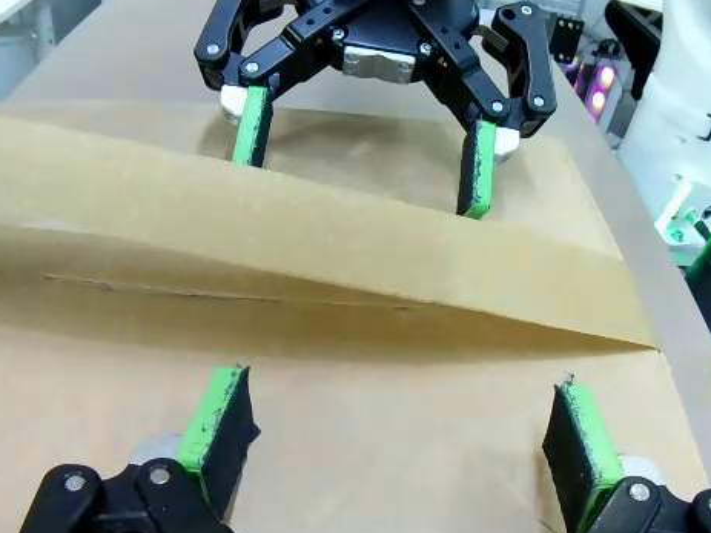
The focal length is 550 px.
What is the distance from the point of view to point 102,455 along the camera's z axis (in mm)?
139

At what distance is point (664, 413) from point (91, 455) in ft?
0.62

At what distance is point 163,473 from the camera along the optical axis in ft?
0.33

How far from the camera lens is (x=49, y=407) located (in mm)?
150

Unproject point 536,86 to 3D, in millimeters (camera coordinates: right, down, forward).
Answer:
(77, -77, 219)

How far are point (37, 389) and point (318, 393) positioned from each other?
0.09 meters

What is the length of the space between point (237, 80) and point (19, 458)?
155 millimetres

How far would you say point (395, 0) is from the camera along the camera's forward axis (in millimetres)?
218

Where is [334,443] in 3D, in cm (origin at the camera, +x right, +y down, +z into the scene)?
(-0.6, 5.0, 15.2)

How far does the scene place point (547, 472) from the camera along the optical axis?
14.8 centimetres

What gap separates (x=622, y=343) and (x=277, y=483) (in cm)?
14.1

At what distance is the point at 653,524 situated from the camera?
3.48 inches

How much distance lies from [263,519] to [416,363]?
0.07 m

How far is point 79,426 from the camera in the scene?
0.481 feet

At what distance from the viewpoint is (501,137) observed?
0.21 m

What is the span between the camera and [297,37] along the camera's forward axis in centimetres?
20.4

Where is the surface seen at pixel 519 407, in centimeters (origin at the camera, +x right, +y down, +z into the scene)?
(5.2, 4.5, 16.8)

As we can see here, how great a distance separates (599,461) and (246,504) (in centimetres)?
8.7
